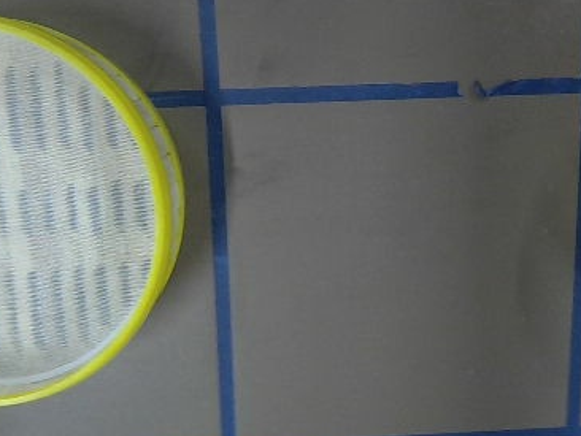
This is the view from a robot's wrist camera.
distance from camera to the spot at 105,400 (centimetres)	50.1
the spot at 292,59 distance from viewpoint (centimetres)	45.5
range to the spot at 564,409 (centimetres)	50.1
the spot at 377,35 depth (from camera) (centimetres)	45.1
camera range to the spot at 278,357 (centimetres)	49.5
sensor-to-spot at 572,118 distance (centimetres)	46.3
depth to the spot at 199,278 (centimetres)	48.3
